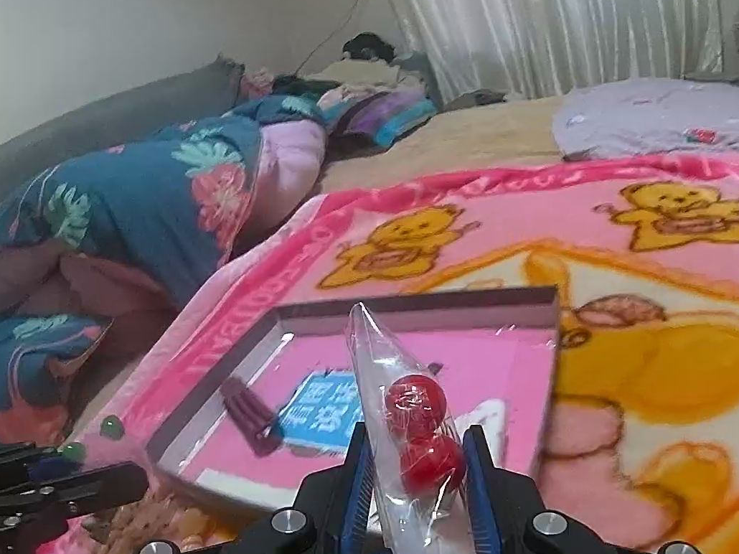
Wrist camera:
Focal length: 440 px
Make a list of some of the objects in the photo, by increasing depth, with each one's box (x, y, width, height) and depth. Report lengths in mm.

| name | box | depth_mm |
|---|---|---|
| purple hair clip | [220, 376, 63, 81] | 341 |
| blue card | [278, 371, 84, 82] | 342 |
| pink open box | [148, 288, 411, 222] | 355 |

